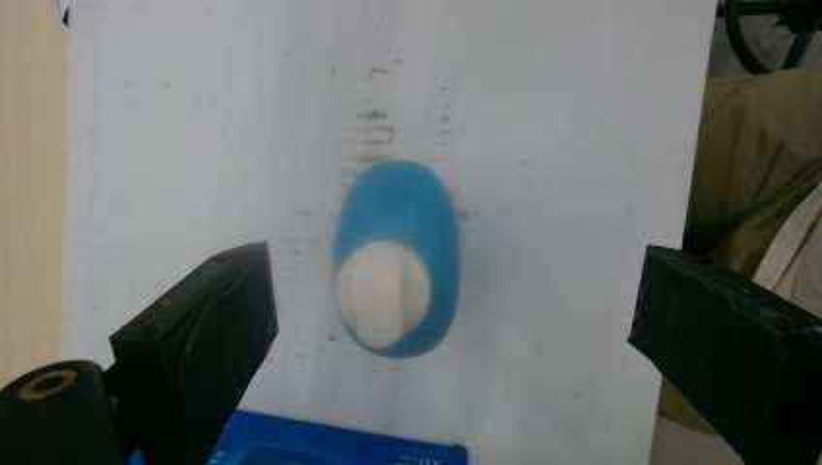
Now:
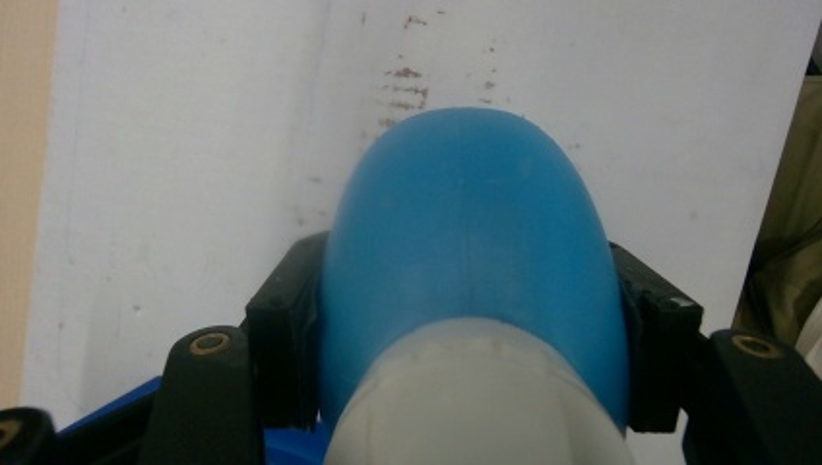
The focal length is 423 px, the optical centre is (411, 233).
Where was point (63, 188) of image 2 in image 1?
[83, 243]
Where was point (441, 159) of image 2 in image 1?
[393, 202]
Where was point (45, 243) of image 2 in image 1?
[71, 292]
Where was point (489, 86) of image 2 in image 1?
[446, 119]
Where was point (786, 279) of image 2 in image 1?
[730, 256]
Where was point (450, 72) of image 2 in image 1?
[412, 111]
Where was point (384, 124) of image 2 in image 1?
[360, 160]
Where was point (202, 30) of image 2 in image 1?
[195, 94]
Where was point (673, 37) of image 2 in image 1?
[594, 65]
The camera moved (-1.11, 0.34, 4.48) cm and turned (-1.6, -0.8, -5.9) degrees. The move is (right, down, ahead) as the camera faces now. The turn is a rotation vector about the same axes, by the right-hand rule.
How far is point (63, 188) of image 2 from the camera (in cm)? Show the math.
In image 1: (83, 243)
Lens distortion: small
Without the rotation = (83, 243) rotated by (1.6, 0.8, 5.9) degrees = (93, 198)
Parallax in x = 93 - 63 = 30 px
Pixels from centre = 93 - 411 = -318 px
Depth = (focal length * move right - pixels from centre * move ahead) / parallax = (423 * (-1.11) - (-318) * 4.48) / 30 = (-469.53 - (-1424.64)) / 30 = 955.11 / 30 = 31.8 cm
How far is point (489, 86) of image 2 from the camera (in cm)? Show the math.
In image 1: (446, 119)
Lens distortion: small
Without the rotation = (446, 119) rotated by (1.6, 0.8, 5.9) degrees = (465, 111)
Parallax in y = 111 - 86 = 25 px
Pixels from centre = 111 - 233 = -122 px
Depth = (focal length * move down - pixels from centre * move ahead) / parallax = (423 * 0.34 - (-122) * 4.48) / 25 = (143.82 - (-546.56)) / 25 = 690.38 / 25 = 27.6 cm
